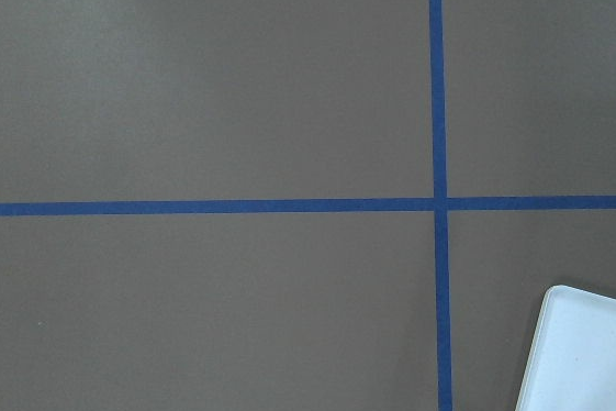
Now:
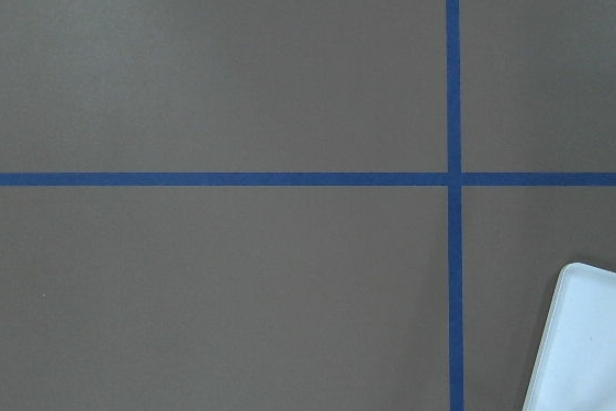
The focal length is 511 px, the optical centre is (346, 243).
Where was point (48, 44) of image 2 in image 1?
[42, 76]
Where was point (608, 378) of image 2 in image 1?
[594, 398]
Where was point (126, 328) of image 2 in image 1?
[121, 354]
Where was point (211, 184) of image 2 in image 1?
[203, 211]
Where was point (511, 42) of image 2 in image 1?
[494, 69]
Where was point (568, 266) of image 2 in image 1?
[552, 288]
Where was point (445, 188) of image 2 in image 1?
[431, 213]
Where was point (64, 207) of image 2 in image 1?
[59, 236]
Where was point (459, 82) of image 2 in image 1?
[444, 110]
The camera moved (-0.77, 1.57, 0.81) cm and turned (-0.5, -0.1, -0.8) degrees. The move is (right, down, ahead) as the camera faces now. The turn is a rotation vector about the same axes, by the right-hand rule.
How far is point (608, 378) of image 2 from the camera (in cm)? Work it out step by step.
Same point in image 1: (594, 398)
Lens distortion: small
With the camera's turn undone = (594, 398) rotated by (0.5, 0.1, 0.8) degrees = (592, 397)
Shift in y = 397 - 378 = 19 px
Pixels from centre = 397 - 243 = 154 px
Depth = (focal length · move down - pixels from centre · move ahead) / shift = (511 · 1.57 - 154 · 0.81) / 19 = (802.27 - 124.74) / 19 = 677.53 / 19 = 35.7 cm
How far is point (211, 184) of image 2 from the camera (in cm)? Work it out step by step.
Same point in image 1: (203, 211)
Lens distortion: small
With the camera's turn undone = (203, 211) rotated by (0.5, 0.1, 0.8) degrees = (204, 205)
Shift in y = 205 - 184 = 21 px
Pixels from centre = 205 - 243 = -38 px
Depth = (focal length · move down - pixels from centre · move ahead) / shift = (511 · 1.57 - (-38) · 0.81) / 21 = (802.27 - (-30.78)) / 21 = 833.05 / 21 = 39.7 cm
